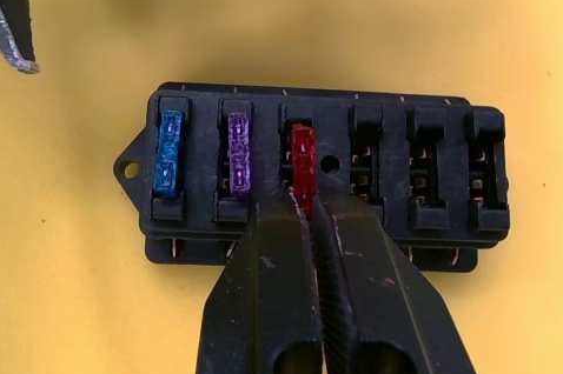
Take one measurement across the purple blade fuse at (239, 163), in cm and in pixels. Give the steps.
Actual size ≈ 2.1 cm
Endpoints: (239, 111), (239, 196)
Size in pixels = 196 − 111 = 85 px
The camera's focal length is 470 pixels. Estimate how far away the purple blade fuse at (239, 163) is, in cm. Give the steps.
Distance from the camera = focal length × actual size ÷ size in pixels = 470 × 2.1 ÷ 85 = 11.6 cm
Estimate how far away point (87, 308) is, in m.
0.124
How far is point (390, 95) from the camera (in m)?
0.125
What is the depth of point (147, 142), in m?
0.114
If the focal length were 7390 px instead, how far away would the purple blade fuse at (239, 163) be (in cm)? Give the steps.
Distance from the camera = focal length × actual size ÷ size in pixels = 7390 × 2.1 ÷ 85 = 182.6 cm
